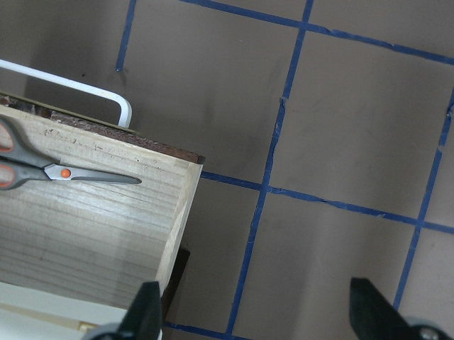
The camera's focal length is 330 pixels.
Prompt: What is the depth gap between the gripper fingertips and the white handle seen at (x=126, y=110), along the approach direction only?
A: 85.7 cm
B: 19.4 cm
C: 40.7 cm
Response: B

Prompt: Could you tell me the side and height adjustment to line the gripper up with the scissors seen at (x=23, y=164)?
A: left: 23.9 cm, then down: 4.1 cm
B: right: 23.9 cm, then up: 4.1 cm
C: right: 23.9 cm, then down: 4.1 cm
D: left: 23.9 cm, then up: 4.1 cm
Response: D

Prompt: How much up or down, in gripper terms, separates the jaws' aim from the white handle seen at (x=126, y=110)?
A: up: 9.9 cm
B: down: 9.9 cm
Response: A

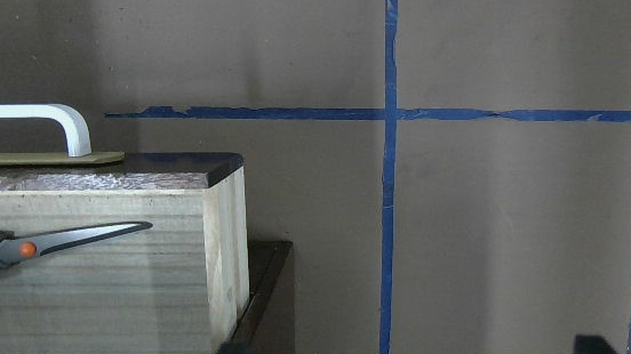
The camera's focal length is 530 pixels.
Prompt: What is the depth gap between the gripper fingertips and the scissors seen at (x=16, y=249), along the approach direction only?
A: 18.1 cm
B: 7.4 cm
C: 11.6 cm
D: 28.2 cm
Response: A

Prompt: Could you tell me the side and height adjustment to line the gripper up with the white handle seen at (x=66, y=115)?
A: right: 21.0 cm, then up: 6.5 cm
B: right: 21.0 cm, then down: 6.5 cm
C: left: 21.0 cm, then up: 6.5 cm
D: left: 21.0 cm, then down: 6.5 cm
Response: C

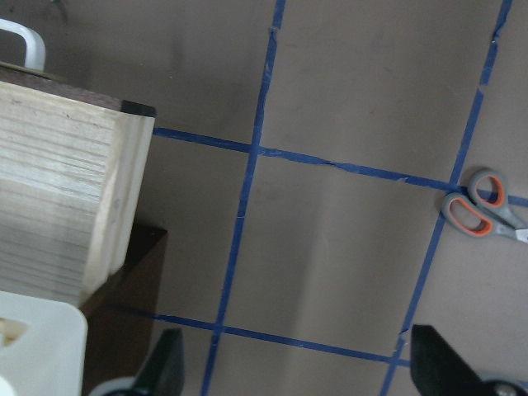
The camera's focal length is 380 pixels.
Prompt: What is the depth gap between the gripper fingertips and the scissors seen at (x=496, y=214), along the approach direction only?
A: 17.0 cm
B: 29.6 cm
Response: B

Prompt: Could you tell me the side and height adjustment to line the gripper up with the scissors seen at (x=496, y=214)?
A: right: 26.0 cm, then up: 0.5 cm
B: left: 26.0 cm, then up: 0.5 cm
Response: A

